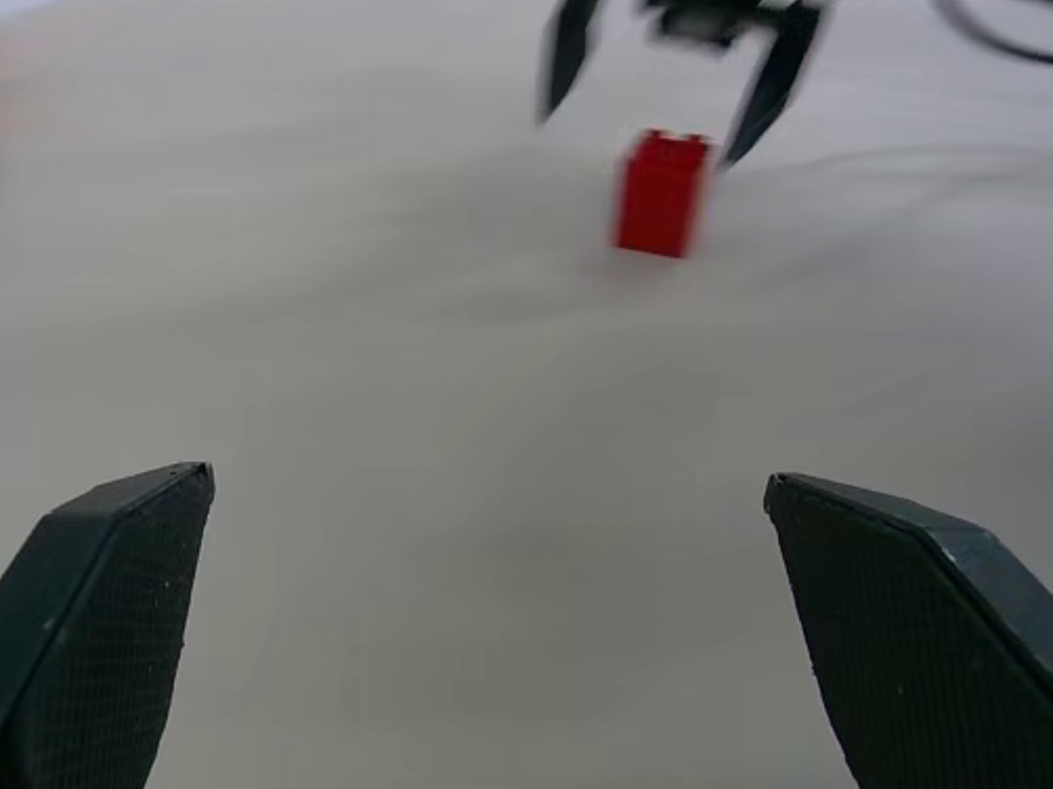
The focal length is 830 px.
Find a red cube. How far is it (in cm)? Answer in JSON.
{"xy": [663, 194], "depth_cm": 32.9}
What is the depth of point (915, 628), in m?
0.072
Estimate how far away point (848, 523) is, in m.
0.085
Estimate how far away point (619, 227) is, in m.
0.346
